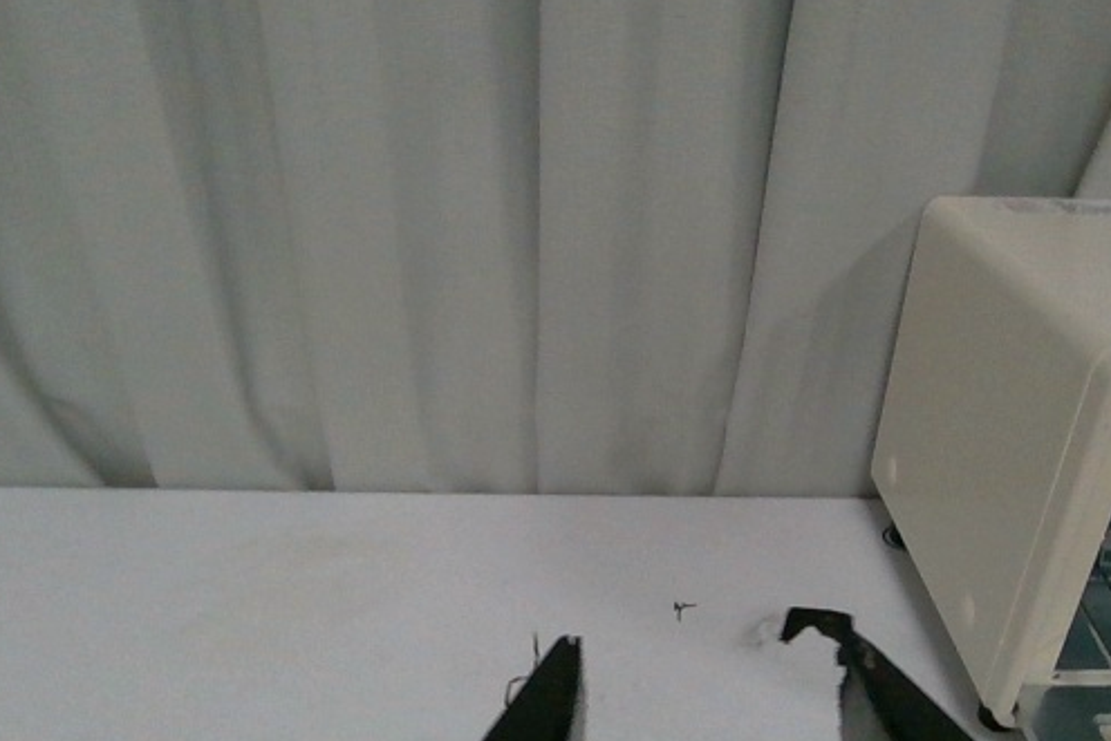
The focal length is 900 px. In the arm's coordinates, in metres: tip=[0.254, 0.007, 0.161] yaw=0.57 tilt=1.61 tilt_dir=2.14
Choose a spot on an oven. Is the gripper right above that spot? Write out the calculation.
Oven: at (1020, 419)
Where the gripper would land: below the image
Gap right in the image ≈ 0.162 m
Gap up in the image ≈ 0.253 m
Image right, in the arm's axes = (cos(yaw), sin(yaw)) = (cos(0.57), sin(0.57)) = (0.842, 0.540)
Image up, in the arm's axes = (-sin(yaw), cos(yaw)) = (-0.540, 0.842)
Move = gap right * image right + gap up * image up = 0.162 * (0.842, 0.540) + 0.253 * (-0.540, 0.842) = (0.000, 0.301) m
Goal = tip + move = (0.254, 0.007) + (0.000, 0.301) = (0.254, 0.308) m
Length of the move = sqrt(0.000^2 + 0.301^2) = 0.301 m
Lined up (within 0.02 m)? 0.301 >= 0.02, so no
